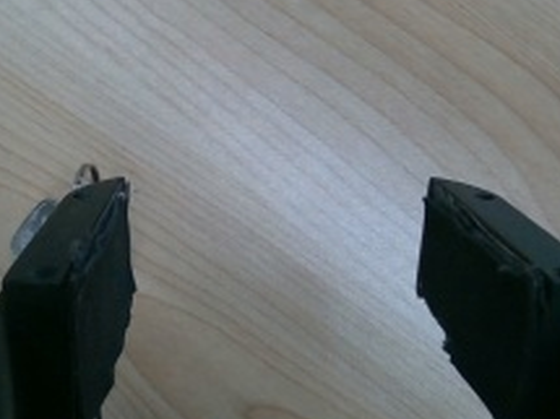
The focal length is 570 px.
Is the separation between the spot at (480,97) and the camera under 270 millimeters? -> Yep.
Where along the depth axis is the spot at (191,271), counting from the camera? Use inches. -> Approximately 6.3 inches.
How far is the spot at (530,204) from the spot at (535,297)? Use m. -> It's about 0.109 meters.
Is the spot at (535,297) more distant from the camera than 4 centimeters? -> Yep.
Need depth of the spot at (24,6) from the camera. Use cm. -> The camera is 16.7 centimeters from the spot at (24,6).
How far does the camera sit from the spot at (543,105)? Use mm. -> Somewhere near 180 millimeters.
